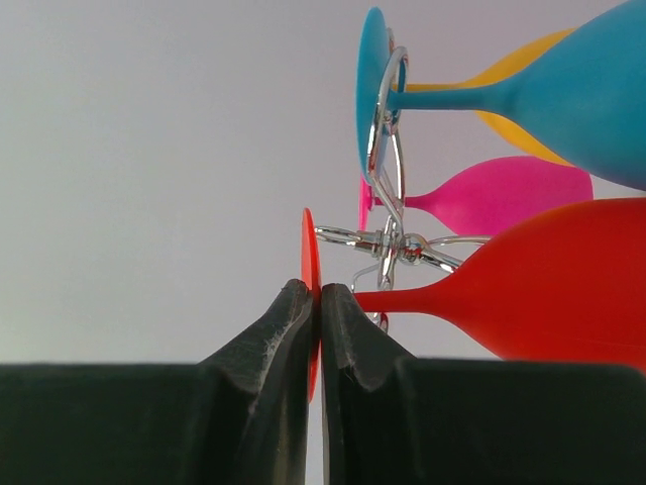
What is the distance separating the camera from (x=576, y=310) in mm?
166

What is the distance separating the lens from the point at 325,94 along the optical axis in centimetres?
49.3

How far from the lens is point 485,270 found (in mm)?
177

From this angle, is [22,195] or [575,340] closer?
[575,340]

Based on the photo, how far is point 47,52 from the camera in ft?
1.66

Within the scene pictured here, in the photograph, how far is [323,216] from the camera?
1.835 ft

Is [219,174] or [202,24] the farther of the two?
[219,174]

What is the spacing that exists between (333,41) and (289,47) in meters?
0.05

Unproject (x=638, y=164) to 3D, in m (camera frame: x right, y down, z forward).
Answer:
(0.119, -0.030, 0.162)

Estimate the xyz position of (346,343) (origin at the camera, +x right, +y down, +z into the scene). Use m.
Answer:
(0.005, 0.021, 0.093)

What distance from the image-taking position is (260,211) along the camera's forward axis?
0.57m

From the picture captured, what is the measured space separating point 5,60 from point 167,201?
0.809 ft

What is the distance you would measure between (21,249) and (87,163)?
0.625 feet

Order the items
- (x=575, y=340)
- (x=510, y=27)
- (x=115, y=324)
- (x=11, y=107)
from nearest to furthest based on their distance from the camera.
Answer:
(x=575, y=340) → (x=510, y=27) → (x=11, y=107) → (x=115, y=324)

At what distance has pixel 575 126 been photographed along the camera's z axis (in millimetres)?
166

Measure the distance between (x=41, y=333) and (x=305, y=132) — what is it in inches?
21.89

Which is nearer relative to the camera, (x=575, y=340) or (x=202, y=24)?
(x=575, y=340)

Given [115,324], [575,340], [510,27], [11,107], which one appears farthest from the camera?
[115,324]

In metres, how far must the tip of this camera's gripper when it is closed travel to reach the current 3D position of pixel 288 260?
0.45

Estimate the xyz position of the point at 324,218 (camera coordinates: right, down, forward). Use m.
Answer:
(0.002, -0.030, 0.560)

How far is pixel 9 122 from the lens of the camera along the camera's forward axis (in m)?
0.55

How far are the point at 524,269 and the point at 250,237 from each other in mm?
452

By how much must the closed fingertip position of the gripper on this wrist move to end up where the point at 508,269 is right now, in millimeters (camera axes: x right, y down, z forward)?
(77, -7, 26)

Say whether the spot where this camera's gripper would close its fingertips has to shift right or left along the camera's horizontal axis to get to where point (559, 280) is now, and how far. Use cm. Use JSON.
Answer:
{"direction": "right", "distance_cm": 9.5}

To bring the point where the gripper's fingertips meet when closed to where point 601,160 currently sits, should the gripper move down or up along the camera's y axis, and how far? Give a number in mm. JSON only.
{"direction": "up", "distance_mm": 50}

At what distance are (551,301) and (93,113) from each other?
1.806 feet

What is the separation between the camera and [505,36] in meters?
0.45
